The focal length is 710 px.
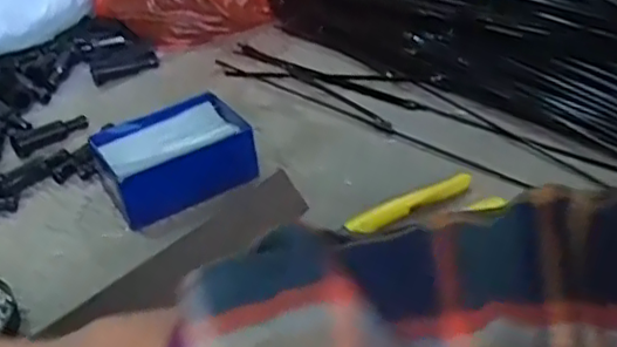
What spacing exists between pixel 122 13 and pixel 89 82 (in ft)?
0.320

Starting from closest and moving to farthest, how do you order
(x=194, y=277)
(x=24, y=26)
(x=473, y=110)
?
(x=194, y=277), (x=473, y=110), (x=24, y=26)

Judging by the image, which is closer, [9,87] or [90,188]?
[90,188]

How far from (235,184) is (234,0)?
0.328m

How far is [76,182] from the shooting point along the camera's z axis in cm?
59.2

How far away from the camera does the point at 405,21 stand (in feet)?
2.356

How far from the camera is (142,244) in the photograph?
51.4cm

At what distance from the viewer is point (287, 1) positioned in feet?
2.803

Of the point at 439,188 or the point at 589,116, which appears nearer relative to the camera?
the point at 439,188

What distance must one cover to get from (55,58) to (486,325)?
24.46 inches

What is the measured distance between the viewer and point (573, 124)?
55.7 cm

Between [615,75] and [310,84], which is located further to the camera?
[310,84]

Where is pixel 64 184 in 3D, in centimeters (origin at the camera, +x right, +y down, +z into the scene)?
(-20.4, 0.9, 59.5)

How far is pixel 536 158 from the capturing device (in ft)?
1.807

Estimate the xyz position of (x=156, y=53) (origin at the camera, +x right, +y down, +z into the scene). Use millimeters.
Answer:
(-172, -136, 804)

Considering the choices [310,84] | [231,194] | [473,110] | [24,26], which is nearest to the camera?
[231,194]

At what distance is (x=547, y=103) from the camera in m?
0.584

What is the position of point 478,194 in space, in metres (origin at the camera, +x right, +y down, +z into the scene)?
(0.123, 0.015, 0.514)

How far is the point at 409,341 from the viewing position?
0.284m

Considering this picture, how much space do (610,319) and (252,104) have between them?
1.511 ft

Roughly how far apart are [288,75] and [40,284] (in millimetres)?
328

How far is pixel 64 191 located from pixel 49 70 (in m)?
0.220

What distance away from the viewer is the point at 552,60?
2.037ft
